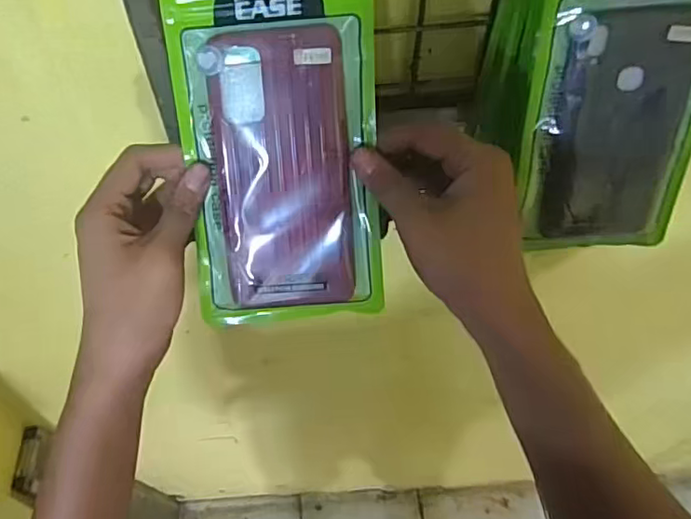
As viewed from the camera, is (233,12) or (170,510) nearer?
(233,12)

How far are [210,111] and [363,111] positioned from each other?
8.6 centimetres

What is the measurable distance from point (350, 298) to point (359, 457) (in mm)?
1066

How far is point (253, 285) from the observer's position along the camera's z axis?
0.350 metres

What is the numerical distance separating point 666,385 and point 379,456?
0.634 meters

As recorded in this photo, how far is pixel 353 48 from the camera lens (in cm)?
31.5

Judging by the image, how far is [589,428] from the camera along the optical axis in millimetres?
354

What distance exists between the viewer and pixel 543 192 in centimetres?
41.4

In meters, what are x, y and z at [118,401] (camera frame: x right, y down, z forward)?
(-0.121, 0.075, 0.305)

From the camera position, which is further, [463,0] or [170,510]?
[170,510]

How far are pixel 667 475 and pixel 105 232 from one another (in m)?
1.489

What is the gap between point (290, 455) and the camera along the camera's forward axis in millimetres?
1309

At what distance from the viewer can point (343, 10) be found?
306 millimetres

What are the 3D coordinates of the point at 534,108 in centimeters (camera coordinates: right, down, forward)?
(11.7, -9.5, 37.4)

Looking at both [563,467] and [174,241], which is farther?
[563,467]

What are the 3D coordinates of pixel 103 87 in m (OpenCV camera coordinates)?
(-0.192, -0.137, 0.440)

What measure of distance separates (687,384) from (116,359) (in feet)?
4.386

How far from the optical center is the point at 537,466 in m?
0.373

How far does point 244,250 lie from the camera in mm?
345

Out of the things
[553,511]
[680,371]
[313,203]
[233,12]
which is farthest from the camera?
[680,371]

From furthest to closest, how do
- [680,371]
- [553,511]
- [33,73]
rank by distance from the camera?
[680,371] → [33,73] → [553,511]

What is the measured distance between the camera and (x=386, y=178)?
328 mm

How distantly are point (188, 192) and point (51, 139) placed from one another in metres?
0.230
